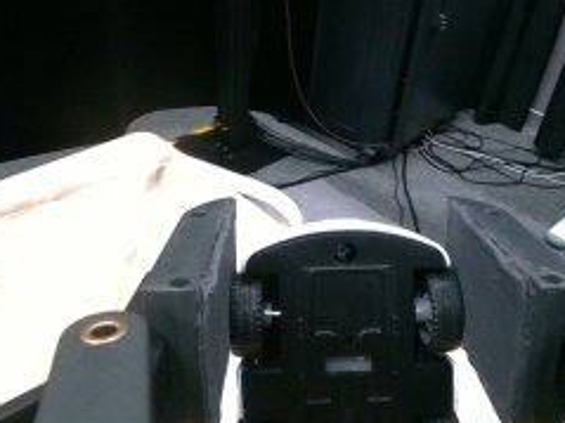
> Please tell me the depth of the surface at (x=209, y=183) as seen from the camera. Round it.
34 cm
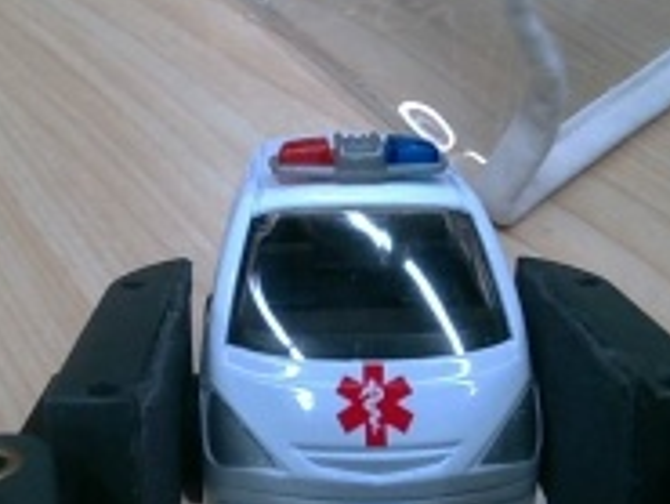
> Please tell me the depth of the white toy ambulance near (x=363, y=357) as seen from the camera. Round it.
8 cm
